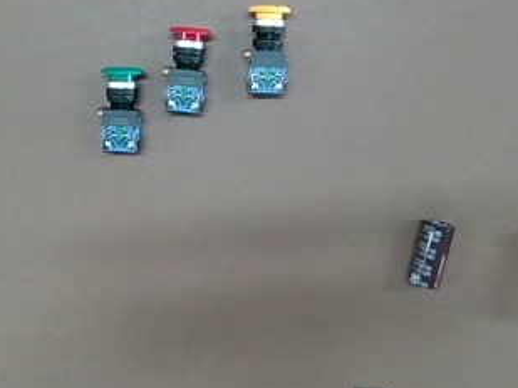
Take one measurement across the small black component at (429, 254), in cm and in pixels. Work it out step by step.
Actual size ≈ 6.3 cm
Opposite edges: (422, 288), (437, 223)
Size in pixels = √((437 − 422)² + (288 − 223)²) = 67 px
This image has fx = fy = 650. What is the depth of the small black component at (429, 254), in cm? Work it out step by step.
Distance = focal length × actual size ÷ size in pixels = 650 × 6.3 ÷ 67 = 61.1 cm
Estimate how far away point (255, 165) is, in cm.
62.6
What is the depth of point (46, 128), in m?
0.630
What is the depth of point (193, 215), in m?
0.634
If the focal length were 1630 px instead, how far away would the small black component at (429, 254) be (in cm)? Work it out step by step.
Distance = focal length × actual size ÷ size in pixels = 1630 × 6.3 ÷ 67 = 153.3 cm
